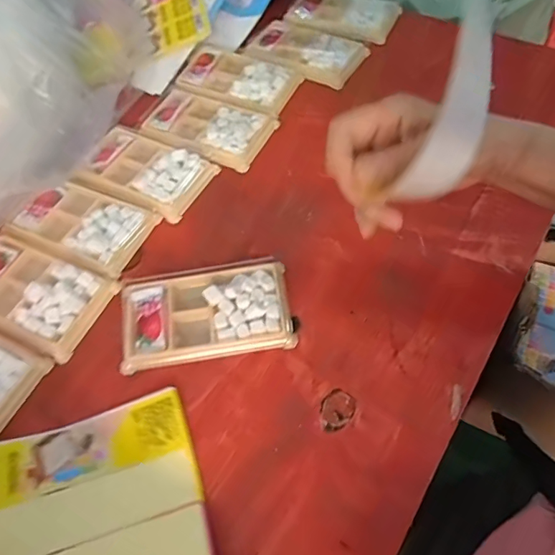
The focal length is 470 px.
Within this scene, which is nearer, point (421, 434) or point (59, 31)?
point (421, 434)

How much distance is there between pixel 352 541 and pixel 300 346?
0.456 ft

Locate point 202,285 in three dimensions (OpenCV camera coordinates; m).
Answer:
(-0.064, 0.006, 0.398)

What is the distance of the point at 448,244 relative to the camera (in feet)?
1.359

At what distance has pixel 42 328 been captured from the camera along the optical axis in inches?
15.22

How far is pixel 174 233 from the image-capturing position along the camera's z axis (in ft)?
1.461

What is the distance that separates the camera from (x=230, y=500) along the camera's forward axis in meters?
0.316

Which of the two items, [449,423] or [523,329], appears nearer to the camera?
[449,423]

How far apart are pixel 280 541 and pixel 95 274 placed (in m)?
0.263

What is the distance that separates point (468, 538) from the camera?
15.68 inches

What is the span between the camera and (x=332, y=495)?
0.318m

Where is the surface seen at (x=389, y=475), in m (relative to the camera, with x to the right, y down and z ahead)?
(0.077, 0.138, 0.325)

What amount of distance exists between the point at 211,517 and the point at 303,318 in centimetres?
16.0

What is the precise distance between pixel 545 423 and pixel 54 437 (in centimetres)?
62.7

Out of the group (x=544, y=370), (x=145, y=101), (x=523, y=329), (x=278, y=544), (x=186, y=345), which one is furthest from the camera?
(x=544, y=370)

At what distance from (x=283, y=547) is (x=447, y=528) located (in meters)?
0.180

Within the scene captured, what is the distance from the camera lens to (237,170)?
477 mm

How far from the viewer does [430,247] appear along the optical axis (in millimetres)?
413

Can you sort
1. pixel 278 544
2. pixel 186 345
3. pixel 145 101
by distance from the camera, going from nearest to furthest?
pixel 278 544 → pixel 186 345 → pixel 145 101

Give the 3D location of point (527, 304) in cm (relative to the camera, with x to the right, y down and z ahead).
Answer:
(40.5, 4.4, 75.9)

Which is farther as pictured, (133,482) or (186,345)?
(186,345)

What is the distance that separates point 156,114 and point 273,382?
1.080ft

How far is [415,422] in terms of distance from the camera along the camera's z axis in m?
0.339
